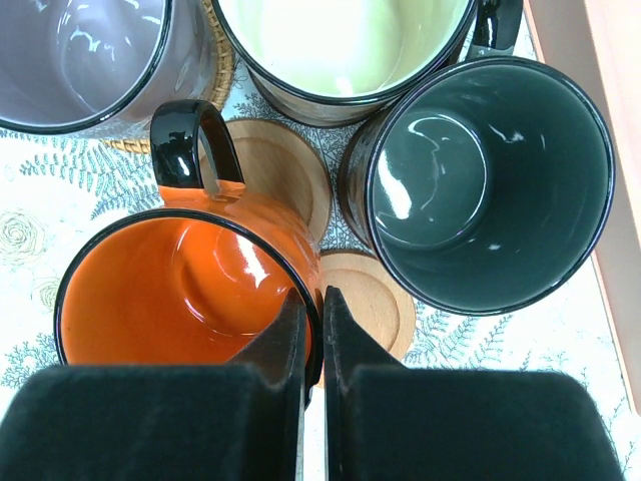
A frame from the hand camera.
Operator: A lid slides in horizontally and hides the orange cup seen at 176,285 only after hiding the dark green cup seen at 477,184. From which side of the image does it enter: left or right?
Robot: Right.
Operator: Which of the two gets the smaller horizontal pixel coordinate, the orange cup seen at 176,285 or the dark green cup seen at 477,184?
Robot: The orange cup.
